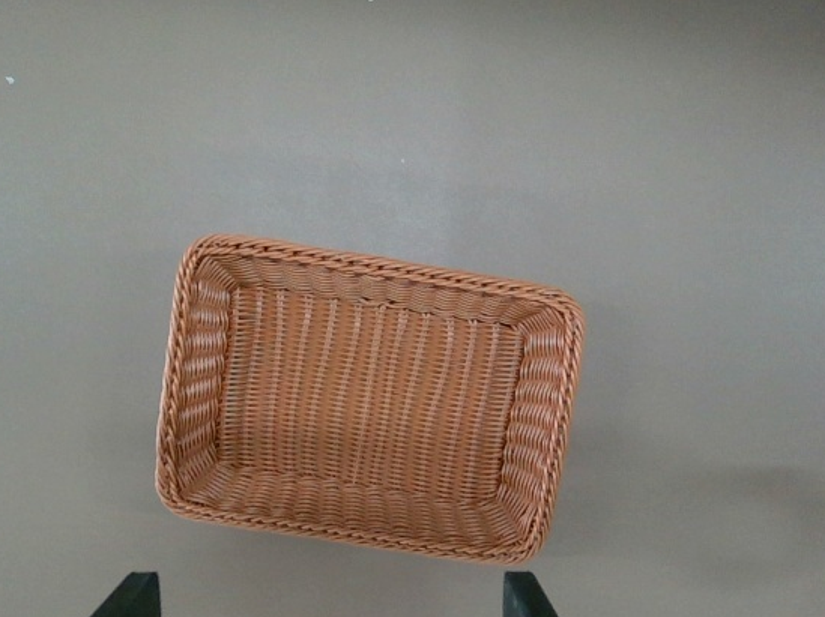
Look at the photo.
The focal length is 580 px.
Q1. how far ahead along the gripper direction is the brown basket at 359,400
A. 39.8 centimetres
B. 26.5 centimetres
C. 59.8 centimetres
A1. A. 39.8 centimetres

